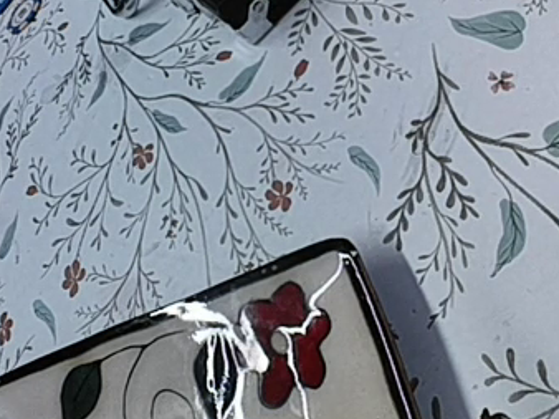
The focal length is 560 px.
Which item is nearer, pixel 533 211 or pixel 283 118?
pixel 533 211

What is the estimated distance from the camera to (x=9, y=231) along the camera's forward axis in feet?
1.056

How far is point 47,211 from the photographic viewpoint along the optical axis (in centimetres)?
31.0

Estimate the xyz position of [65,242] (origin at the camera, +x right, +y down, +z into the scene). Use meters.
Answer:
(-0.117, 0.019, 0.293)

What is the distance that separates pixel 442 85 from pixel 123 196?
16.6 cm

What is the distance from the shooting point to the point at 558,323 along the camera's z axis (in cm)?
16.9

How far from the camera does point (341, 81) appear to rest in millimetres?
242

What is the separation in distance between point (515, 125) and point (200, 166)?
14.2cm

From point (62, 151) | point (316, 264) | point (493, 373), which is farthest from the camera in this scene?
point (62, 151)

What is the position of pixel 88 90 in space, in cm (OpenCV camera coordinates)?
(-11.9, -7.3, 33.1)

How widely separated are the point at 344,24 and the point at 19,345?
9.49 inches

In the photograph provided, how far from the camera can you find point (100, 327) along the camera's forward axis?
261 mm

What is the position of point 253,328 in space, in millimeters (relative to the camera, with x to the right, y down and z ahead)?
(-9, 44, 205)

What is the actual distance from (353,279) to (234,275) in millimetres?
63

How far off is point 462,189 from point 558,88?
0.179 feet

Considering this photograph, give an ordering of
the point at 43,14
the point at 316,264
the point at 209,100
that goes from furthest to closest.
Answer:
the point at 43,14 → the point at 209,100 → the point at 316,264

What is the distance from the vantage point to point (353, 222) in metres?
0.217

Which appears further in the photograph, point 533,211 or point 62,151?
point 62,151

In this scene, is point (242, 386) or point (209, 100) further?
point (209, 100)

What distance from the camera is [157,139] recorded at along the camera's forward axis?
28.4 cm

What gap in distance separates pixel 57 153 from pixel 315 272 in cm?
20.2

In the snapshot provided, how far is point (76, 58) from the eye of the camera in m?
0.351

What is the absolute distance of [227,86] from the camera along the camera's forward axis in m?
0.273
